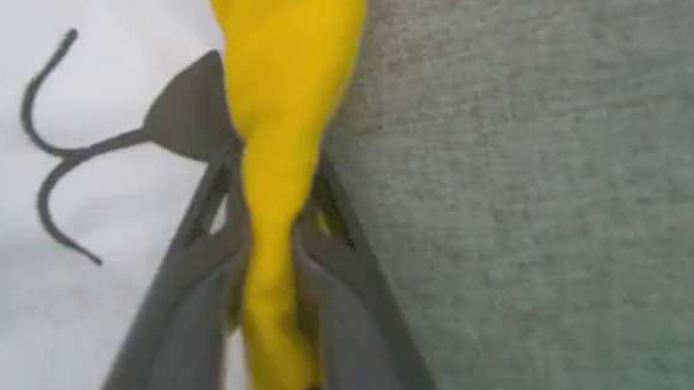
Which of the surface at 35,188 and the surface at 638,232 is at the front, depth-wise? The surface at 638,232.
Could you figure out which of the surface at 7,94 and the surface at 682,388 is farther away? The surface at 7,94.
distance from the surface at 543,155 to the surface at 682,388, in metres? 0.031 m.
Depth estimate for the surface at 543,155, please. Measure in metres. 0.083 m.
